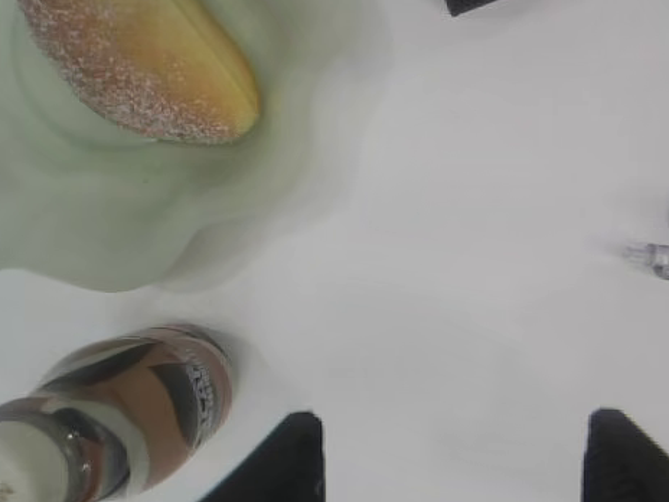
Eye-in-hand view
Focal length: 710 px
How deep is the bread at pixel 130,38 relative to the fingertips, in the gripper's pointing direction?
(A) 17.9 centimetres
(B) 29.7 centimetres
(A) 17.9 centimetres
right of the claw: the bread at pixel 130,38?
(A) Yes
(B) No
(B) No
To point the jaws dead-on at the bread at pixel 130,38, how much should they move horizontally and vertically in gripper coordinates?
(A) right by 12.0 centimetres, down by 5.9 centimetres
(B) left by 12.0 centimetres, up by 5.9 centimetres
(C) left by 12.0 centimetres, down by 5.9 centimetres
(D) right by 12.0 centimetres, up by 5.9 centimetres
(B) left by 12.0 centimetres, up by 5.9 centimetres
